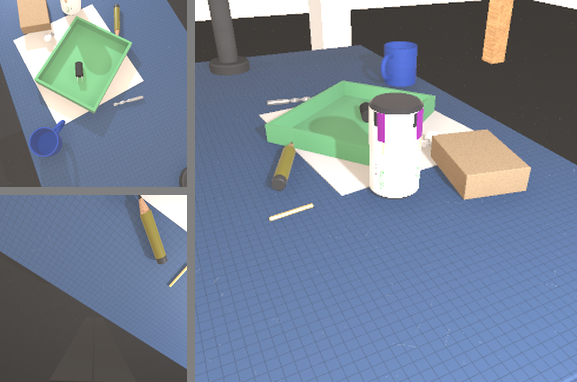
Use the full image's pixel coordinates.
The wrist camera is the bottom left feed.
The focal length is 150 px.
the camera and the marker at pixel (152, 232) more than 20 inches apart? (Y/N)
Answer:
N
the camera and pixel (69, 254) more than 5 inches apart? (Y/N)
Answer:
Y
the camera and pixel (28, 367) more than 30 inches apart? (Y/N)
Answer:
Y
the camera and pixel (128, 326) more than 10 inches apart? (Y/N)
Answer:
Y
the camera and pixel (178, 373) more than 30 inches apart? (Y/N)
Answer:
Y
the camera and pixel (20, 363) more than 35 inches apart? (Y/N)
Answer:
Y
